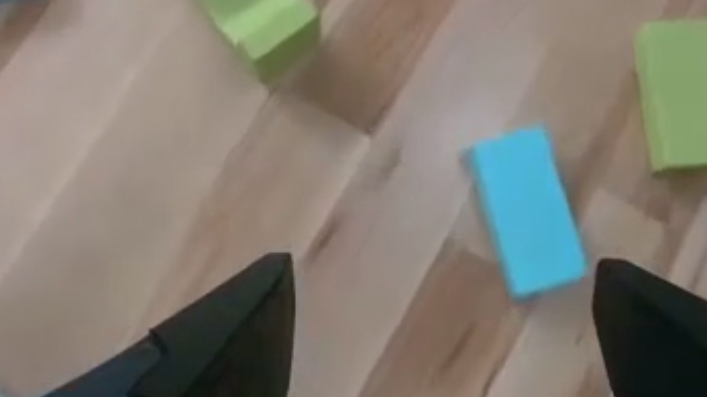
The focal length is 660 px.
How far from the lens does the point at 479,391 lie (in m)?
0.256

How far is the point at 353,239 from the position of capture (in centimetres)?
25.9

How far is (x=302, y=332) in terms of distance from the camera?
0.838ft

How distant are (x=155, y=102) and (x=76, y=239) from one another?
59 millimetres

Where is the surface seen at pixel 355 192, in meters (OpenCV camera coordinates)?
(0.001, -0.003, 0.261)

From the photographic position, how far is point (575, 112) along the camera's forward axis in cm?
26.8

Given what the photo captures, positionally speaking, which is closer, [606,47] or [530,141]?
[530,141]

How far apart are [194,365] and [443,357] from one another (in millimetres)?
200

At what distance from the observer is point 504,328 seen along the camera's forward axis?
25.8 centimetres

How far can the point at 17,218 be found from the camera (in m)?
0.255

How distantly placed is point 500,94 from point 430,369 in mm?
114

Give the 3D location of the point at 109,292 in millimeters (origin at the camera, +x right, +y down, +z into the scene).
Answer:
(-90, 35, 254)

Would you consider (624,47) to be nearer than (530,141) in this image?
No

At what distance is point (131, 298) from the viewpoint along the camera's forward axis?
25.4 cm

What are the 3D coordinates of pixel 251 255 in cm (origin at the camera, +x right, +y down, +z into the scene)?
(-3.8, 2.2, 25.7)

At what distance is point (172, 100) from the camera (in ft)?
0.857

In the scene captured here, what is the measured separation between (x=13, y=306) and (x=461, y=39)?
199 millimetres

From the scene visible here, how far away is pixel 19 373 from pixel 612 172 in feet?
0.788

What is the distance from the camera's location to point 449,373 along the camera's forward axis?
256mm

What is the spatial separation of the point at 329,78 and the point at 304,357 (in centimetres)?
10.9
